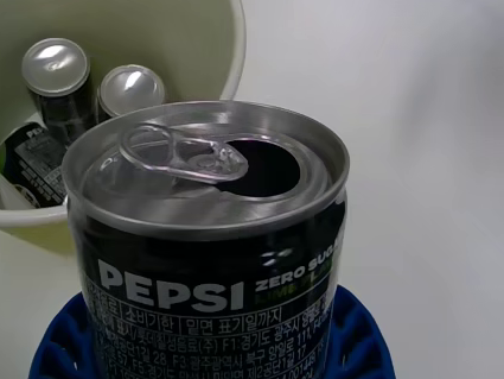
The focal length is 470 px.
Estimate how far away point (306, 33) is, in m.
0.537
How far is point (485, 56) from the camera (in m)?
0.563
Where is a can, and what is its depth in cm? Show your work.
Pixel: (58, 79)
Edges: (34, 101), (89, 78)
Apparent span = √((89 − 34)² + (101 − 78)²) = 60 px
True span ≈ 4.1 cm
Depth = focal length × true span ÷ apparent span = 470 × 4.1 ÷ 60 = 32.1 cm
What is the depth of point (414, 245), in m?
0.452
